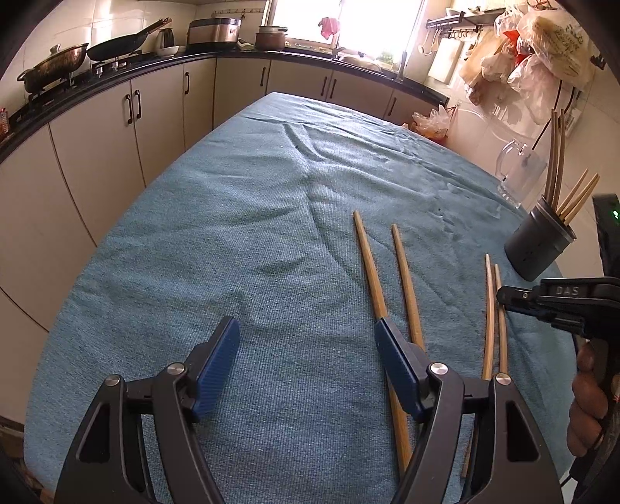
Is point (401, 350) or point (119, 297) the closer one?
point (401, 350)

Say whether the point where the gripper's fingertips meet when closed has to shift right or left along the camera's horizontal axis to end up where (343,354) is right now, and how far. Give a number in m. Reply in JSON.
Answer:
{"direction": "right", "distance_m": 0.020}

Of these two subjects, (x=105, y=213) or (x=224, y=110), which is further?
(x=224, y=110)

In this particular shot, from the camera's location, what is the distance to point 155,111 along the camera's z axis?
751 millimetres

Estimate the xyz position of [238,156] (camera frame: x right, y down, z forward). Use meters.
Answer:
(-0.075, -0.110, 0.233)

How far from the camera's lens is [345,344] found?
0.13 m

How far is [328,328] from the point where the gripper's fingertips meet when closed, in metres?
0.01

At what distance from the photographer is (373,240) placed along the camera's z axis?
0.635ft

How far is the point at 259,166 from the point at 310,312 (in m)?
0.16

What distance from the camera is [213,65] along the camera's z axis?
39.50 inches

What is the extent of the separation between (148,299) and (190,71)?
1329 mm

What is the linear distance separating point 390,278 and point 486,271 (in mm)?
139

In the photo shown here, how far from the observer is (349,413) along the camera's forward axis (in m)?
0.10

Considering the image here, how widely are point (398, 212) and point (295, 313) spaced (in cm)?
15.9

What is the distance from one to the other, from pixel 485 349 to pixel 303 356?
0.15 m

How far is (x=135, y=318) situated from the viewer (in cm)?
10.7

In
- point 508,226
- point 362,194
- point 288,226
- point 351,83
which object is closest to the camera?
point 288,226

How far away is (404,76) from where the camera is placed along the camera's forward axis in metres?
1.30

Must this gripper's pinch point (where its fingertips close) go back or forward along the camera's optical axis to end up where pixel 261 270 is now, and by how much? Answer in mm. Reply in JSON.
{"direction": "forward", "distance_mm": 20}

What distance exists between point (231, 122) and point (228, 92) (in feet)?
4.26

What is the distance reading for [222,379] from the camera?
85 millimetres

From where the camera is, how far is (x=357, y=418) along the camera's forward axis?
0.10 meters

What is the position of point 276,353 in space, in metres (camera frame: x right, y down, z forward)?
(-0.017, 0.050, 0.119)

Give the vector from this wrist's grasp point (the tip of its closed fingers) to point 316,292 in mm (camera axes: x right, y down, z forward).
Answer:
(6, -13, 19)

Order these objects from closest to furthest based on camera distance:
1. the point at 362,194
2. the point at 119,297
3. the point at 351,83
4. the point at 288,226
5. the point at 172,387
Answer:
1. the point at 172,387
2. the point at 119,297
3. the point at 288,226
4. the point at 362,194
5. the point at 351,83

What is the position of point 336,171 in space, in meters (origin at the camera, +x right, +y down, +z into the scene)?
(0.032, -0.096, 0.252)
